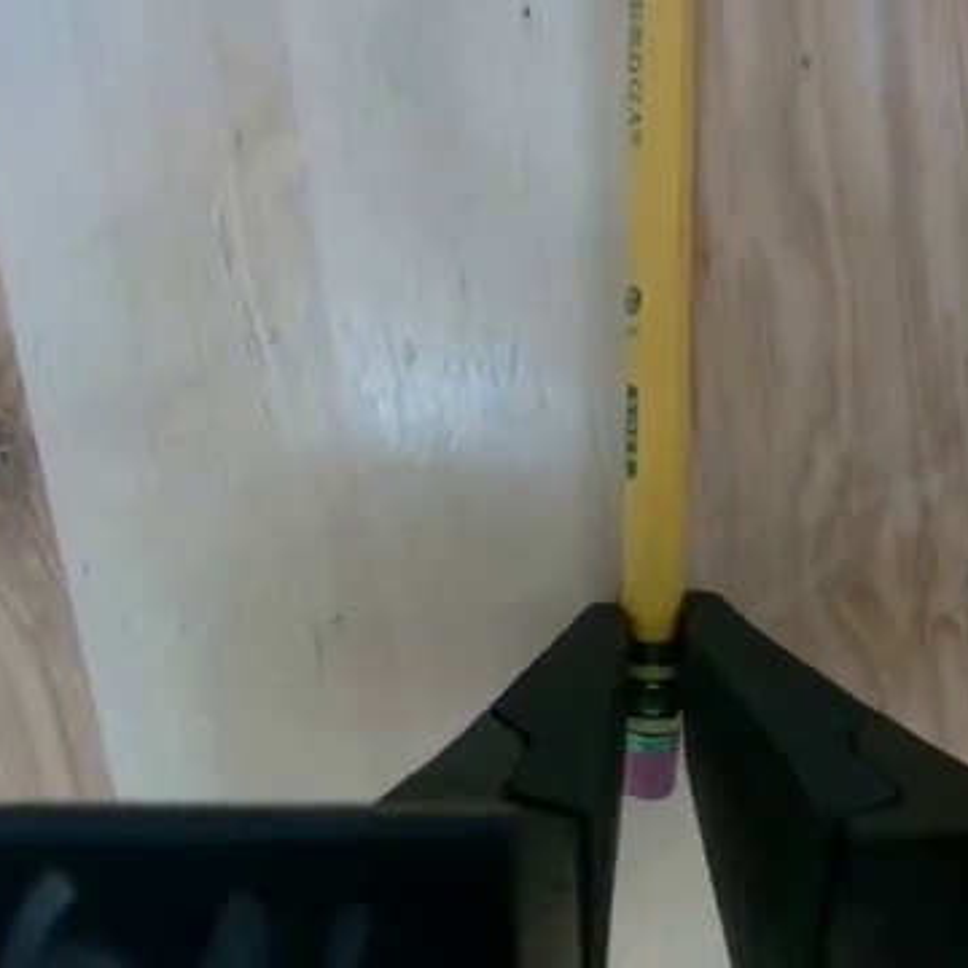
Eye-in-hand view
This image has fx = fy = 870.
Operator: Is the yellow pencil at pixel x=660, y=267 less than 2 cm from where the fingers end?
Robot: nope
